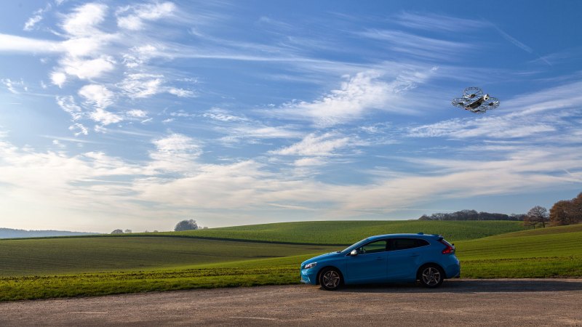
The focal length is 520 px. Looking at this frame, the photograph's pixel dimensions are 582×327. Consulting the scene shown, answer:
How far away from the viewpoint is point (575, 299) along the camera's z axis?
43.7 ft

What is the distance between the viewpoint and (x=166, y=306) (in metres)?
14.3

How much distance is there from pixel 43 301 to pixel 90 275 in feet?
51.7

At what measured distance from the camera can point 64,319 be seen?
503 inches

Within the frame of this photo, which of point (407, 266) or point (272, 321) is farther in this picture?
point (407, 266)

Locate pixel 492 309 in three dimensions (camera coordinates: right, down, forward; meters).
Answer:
(4.77, 3.45, 12.20)

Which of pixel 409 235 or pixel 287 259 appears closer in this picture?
pixel 409 235

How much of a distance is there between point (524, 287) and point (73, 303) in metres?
13.8

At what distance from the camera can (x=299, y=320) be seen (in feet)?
37.5

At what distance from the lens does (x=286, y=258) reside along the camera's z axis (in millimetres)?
57562

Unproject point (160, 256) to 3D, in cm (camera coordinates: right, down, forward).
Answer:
(-1898, 1348, 7494)

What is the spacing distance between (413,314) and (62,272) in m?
48.8

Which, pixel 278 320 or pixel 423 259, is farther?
pixel 423 259

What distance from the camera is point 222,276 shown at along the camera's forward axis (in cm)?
2262

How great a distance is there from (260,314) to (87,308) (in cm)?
544

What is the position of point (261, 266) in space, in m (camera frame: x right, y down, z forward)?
(-2.54, 8.88, 44.47)

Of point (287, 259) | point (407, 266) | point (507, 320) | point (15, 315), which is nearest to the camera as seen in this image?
point (507, 320)

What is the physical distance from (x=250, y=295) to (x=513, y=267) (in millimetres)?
12036

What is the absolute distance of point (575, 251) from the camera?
41875mm

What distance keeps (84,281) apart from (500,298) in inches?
633

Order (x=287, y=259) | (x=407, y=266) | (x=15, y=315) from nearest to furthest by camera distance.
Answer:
(x=15, y=315)
(x=407, y=266)
(x=287, y=259)

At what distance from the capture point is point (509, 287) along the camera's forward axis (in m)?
15.9

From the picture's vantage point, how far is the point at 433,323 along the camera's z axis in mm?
10711
